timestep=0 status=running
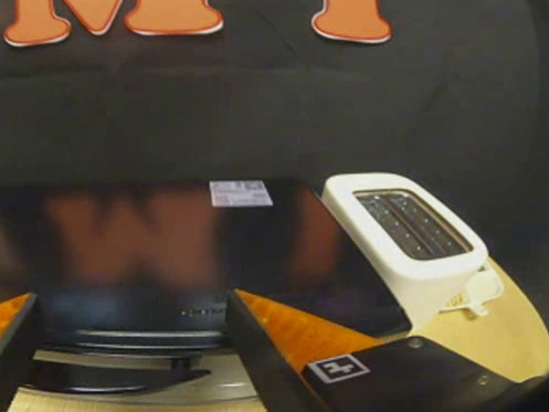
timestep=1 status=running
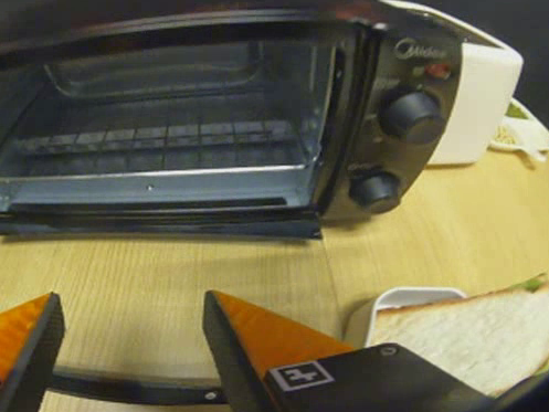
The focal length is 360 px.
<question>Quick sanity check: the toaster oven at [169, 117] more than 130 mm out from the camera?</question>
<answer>Yes</answer>
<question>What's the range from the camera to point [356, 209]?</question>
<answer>Approx. 251 mm</answer>
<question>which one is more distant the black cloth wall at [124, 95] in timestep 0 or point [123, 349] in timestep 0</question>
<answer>The black cloth wall at [124, 95] in timestep 0</answer>
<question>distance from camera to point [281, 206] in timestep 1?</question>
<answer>Approx. 262 mm</answer>
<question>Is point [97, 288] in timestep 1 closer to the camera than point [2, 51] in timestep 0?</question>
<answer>Yes</answer>
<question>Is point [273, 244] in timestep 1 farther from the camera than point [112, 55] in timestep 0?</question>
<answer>No</answer>
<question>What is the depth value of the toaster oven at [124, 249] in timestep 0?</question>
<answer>Approx. 228 mm</answer>
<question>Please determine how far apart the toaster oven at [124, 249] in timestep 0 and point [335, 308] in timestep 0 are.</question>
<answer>Approx. 144 mm</answer>
